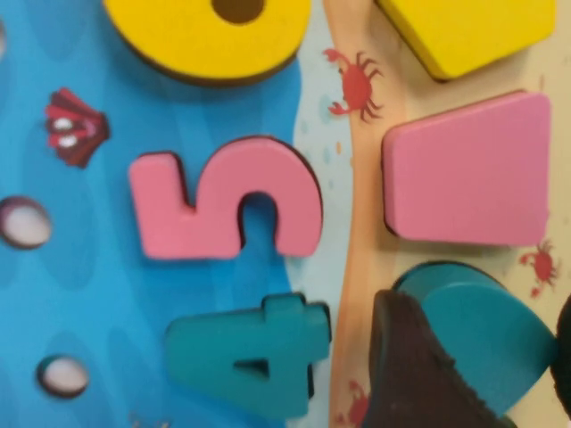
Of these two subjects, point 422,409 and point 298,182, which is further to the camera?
point 298,182

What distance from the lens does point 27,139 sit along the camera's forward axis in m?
0.11

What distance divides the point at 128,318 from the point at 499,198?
0.08 meters

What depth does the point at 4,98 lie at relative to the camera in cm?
10.7

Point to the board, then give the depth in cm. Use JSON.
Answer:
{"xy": [108, 295], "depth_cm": 12.1}

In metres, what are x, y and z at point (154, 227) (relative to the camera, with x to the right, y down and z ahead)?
(-0.027, 0.002, 0.109)

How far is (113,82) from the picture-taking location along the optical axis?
0.11 metres

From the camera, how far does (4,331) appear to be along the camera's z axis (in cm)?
12.2

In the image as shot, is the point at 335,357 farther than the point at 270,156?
Yes

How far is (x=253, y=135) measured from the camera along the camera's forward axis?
11.0cm

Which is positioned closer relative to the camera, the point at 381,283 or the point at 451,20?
the point at 451,20

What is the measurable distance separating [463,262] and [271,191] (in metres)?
0.05

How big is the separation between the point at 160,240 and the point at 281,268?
27mm

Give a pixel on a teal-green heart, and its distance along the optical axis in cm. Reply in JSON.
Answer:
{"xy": [486, 334], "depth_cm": 11.5}

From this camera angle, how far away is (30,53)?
0.10 meters

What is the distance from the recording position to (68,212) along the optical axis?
11.4 cm

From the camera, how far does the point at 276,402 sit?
0.404 feet

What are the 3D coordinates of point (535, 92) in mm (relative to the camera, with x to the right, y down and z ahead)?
(51, -26, 112)

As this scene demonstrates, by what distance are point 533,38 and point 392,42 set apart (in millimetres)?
26
